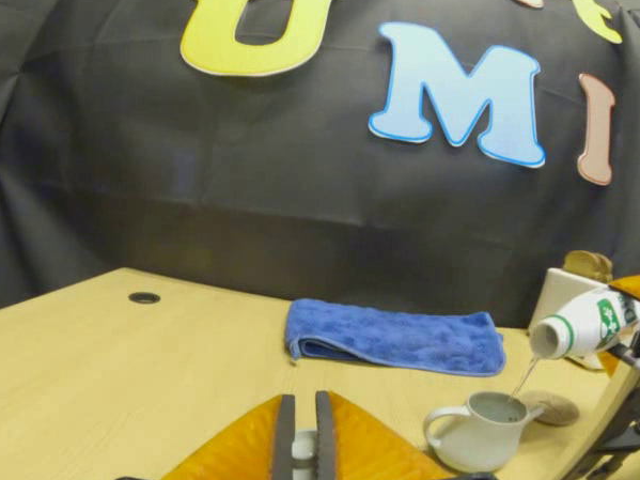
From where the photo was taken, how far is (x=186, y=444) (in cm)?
23.8

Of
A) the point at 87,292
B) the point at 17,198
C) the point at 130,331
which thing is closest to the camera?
the point at 130,331

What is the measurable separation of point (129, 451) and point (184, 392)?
120 mm

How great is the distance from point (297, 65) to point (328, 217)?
0.38m

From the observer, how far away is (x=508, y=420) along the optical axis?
0.760 feet

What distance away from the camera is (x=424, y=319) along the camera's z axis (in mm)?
626

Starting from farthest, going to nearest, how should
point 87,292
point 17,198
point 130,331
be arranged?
point 17,198, point 87,292, point 130,331

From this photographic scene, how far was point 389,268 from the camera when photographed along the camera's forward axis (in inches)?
28.33

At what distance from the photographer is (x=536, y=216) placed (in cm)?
68.8

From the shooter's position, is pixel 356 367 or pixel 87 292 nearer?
pixel 356 367

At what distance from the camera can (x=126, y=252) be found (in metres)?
0.75

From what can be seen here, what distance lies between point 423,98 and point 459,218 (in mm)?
306

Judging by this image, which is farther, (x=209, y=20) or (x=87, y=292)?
(x=209, y=20)

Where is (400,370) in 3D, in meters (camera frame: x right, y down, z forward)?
(0.122, 0.221, 0.475)

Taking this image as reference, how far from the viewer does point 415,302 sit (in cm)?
72.9

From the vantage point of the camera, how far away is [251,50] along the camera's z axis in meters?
0.64

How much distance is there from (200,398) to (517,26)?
113.1cm

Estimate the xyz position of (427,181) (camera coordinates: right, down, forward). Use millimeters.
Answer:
(226, -140, 691)

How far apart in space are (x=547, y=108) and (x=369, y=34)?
18.86 inches

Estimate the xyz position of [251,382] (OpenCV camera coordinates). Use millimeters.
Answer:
(-82, 196, 381)

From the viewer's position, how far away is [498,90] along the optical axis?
657mm

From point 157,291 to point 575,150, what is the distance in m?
1.06

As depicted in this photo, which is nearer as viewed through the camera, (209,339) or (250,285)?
(209,339)
